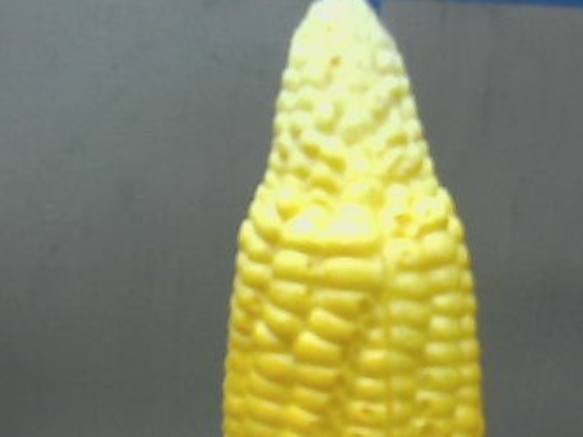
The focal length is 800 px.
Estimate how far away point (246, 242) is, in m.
0.132
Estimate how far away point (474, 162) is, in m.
0.315
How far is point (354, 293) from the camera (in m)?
0.124
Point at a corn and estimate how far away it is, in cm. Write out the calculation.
Position in the image: (354, 416)
Endpoints: (228, 354), (477, 354)
Size in the image = 477 - 228 = 249 px
Physical size ≈ 4.1 cm
Distance = focal length · physical size / size in the image = 800 · 4.1 / 249 = 13.2 cm
